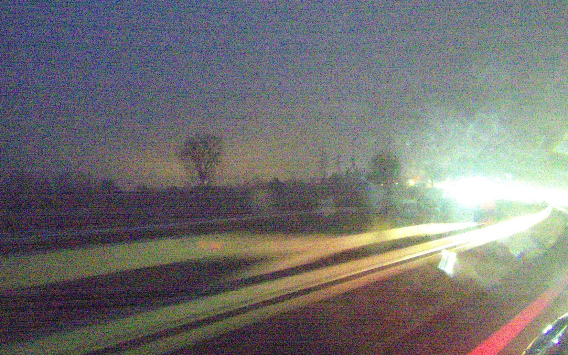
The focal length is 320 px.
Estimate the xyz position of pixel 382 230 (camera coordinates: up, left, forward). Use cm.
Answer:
(-170, -328, 1065)

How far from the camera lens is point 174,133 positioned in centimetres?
145

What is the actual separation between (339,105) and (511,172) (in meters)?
94.6

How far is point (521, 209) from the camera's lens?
23568 mm

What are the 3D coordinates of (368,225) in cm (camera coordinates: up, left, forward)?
(-158, -287, 1085)

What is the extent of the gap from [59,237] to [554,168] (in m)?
93.8

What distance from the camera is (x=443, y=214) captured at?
1407 cm

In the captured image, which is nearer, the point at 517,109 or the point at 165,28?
the point at 165,28

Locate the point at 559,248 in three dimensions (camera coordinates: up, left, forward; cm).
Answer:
(-163, -651, 749)

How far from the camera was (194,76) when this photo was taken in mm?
1447

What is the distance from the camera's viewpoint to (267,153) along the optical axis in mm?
2026

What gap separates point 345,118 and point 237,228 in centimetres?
642

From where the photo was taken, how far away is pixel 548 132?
74.0m

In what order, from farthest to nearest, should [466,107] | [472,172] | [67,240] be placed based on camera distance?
[472,172] → [67,240] → [466,107]

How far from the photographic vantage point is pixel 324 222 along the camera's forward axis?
10.1 meters

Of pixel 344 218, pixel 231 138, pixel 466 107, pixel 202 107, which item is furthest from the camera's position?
pixel 344 218

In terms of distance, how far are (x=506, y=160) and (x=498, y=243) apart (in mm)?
85781

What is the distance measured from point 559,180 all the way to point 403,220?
276ft

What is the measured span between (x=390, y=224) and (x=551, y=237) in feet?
14.7

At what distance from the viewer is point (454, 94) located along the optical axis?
2.39m

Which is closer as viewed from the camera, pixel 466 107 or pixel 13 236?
pixel 466 107

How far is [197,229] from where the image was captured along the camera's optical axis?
7902 millimetres

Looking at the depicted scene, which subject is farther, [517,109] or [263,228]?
[263,228]
